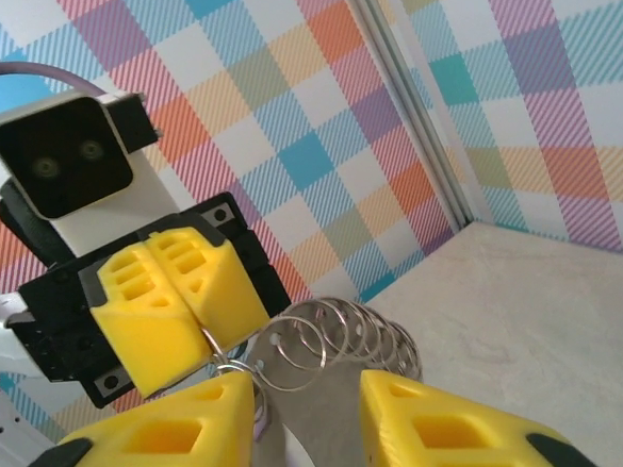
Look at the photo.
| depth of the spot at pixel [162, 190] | 0.196 m |
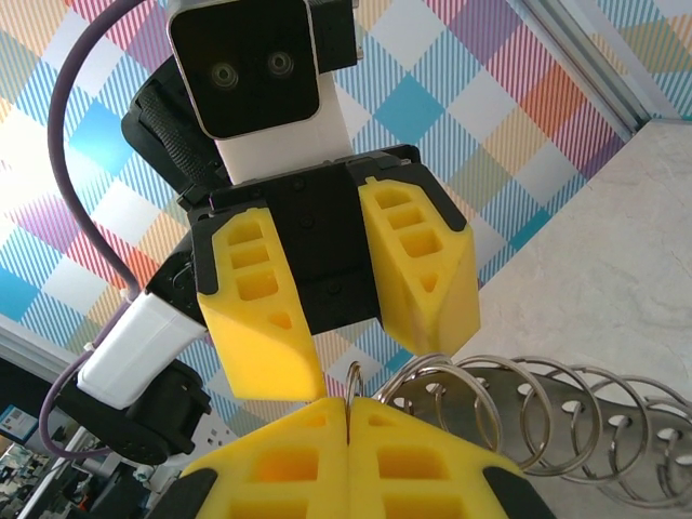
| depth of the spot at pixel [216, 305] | 0.108 m |
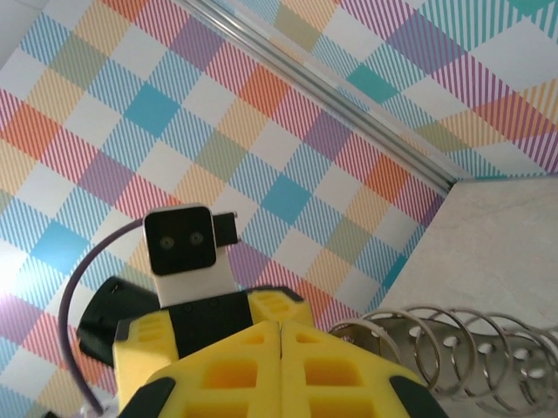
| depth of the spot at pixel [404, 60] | 0.531 m |
